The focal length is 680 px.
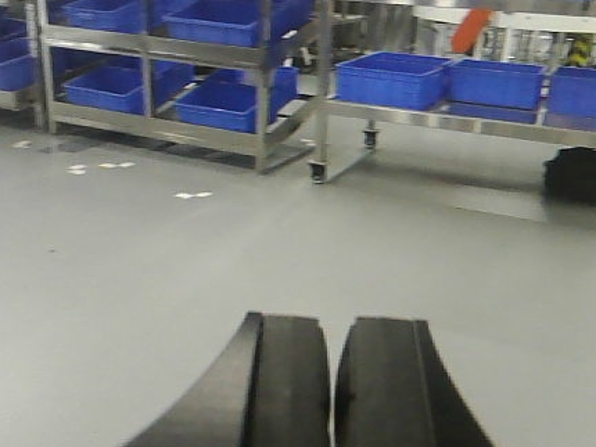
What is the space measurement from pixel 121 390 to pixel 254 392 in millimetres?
1746

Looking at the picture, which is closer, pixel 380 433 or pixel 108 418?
pixel 380 433

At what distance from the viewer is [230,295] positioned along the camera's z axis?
85.60 inches

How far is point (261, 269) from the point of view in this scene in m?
2.352

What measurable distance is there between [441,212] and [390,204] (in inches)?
8.57

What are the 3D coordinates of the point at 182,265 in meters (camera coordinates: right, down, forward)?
(-0.395, 0.142, 2.353)

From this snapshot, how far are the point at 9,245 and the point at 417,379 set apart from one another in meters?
2.567

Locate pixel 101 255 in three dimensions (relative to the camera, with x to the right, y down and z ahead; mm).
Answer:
(-680, 110, 2399)

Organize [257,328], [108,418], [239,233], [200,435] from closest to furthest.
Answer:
1. [200,435]
2. [257,328]
3. [108,418]
4. [239,233]

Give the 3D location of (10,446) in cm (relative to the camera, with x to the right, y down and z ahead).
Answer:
(-63.2, 49.1, 154.3)

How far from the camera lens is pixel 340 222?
2.711 meters

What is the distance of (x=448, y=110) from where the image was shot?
287.5 centimetres

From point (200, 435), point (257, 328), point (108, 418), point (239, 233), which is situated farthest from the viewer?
point (239, 233)

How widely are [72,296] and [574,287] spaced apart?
161.9 cm

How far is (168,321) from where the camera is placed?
6.606ft

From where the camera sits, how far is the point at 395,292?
2.208 metres

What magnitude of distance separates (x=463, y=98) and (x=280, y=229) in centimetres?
100.1

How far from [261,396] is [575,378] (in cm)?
191.4

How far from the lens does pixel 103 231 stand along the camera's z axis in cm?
257.3

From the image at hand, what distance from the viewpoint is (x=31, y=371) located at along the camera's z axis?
1.791 metres

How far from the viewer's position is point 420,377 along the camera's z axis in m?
0.096

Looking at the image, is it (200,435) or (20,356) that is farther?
(20,356)
